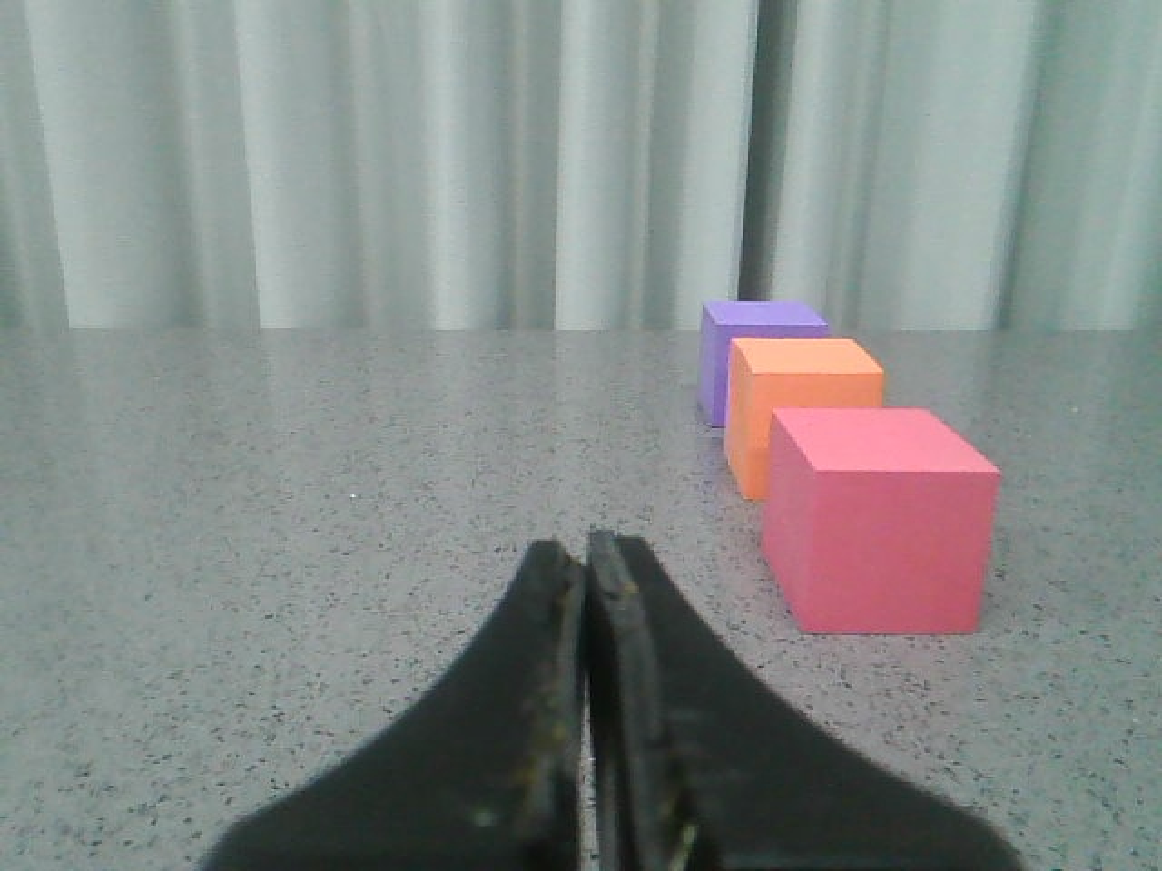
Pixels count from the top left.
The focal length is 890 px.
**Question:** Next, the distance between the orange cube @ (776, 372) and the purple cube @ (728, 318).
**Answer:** Just about 11.1 cm.

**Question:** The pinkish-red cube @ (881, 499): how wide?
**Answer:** roughly 8.3 cm

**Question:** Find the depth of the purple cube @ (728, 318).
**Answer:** It's roughly 49.6 cm from the lens.

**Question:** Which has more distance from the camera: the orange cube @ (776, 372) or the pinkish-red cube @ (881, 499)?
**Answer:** It would be the orange cube.

